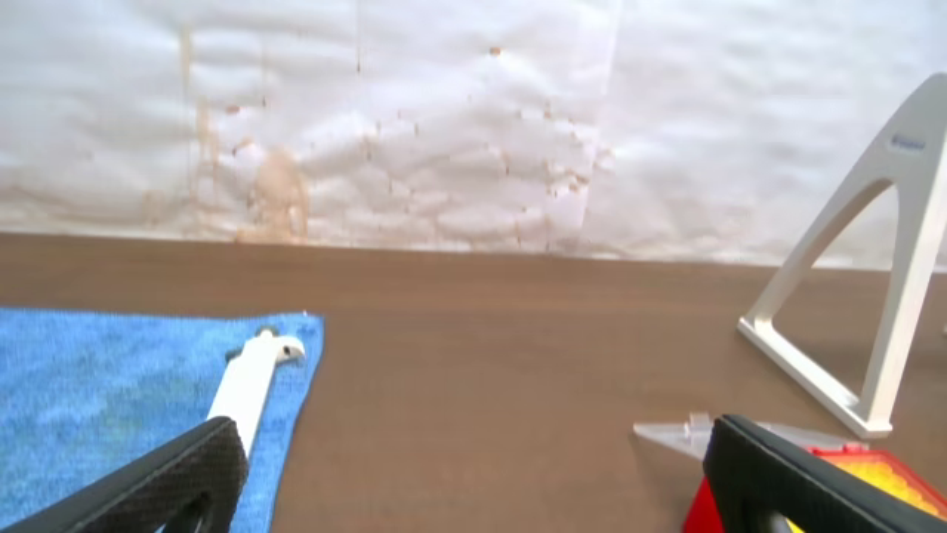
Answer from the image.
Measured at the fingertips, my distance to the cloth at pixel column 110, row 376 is 378 mm.
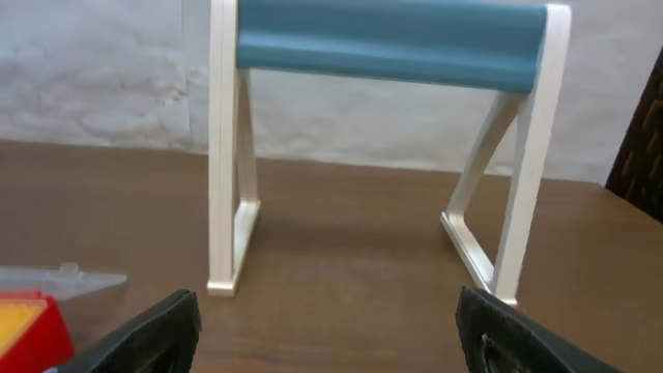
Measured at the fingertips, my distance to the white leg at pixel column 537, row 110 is 287 mm.
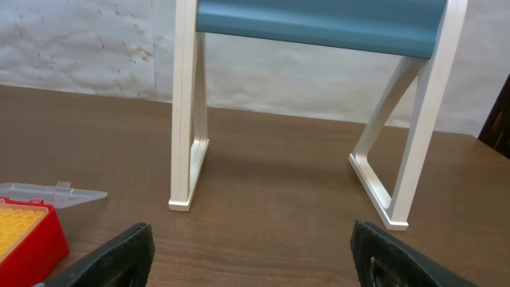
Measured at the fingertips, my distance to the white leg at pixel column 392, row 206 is 305 mm.
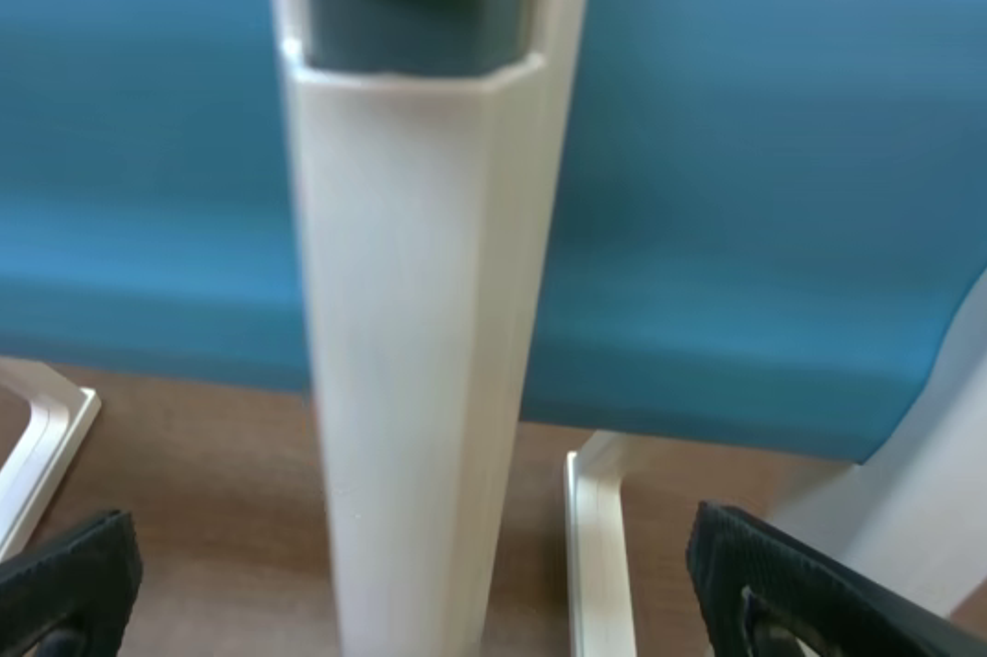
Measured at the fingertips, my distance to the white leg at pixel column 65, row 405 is 286 mm.
